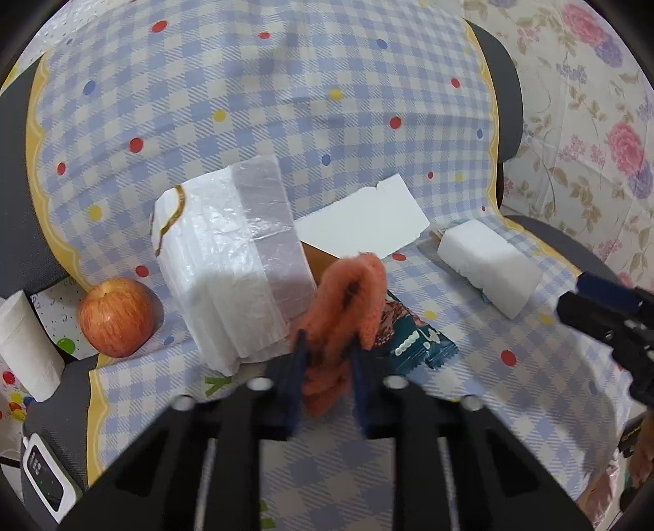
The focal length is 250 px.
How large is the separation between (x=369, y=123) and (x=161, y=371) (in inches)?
11.77

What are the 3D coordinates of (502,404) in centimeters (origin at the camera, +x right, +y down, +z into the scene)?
(11.6, 8.5, 11.9)

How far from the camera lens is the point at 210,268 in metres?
0.139

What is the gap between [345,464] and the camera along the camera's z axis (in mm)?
107

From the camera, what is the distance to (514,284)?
0.558 ft

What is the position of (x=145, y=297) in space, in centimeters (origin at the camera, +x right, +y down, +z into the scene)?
(-17.1, 2.1, 19.3)

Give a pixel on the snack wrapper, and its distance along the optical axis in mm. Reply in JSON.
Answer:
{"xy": [413, 339], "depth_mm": 139}

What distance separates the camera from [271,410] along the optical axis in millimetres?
68

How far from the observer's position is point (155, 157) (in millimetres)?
147

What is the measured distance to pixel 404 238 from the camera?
260mm

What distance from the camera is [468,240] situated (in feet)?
0.688

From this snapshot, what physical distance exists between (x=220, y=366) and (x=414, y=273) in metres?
0.184

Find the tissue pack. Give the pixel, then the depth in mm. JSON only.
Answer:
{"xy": [229, 262], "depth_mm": 142}

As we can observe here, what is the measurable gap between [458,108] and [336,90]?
177 millimetres

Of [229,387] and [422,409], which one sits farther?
[229,387]

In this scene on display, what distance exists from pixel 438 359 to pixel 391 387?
0.292 feet

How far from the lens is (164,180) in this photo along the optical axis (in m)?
0.160

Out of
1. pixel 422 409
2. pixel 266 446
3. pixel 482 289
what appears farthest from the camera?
pixel 482 289

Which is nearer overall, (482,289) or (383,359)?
(383,359)

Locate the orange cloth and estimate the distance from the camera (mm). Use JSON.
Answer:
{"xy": [348, 302], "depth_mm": 115}
